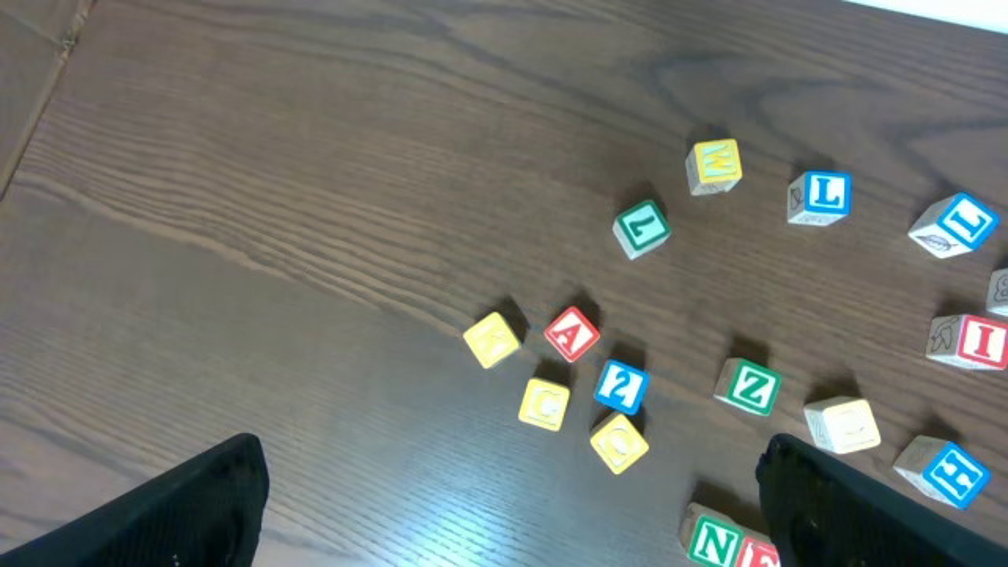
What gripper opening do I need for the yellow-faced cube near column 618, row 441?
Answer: 1.2 in
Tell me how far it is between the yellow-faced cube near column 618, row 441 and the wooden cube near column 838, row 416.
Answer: 5.7 in
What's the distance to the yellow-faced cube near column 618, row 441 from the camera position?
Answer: 13.7 in
